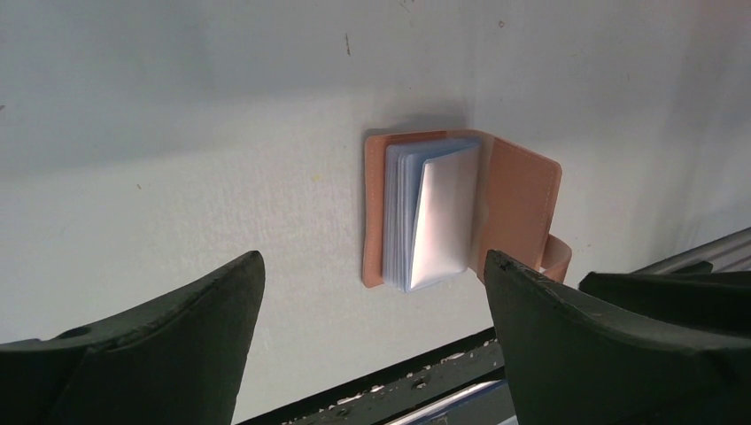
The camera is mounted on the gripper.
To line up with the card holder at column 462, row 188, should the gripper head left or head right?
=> right
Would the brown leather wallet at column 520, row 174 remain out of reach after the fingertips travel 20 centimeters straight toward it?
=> no
